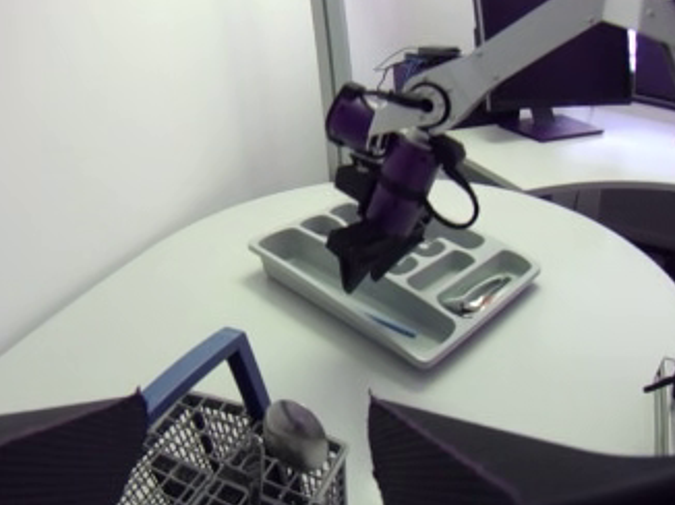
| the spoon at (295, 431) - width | 4 centimeters |
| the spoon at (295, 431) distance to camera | 24 centimeters |
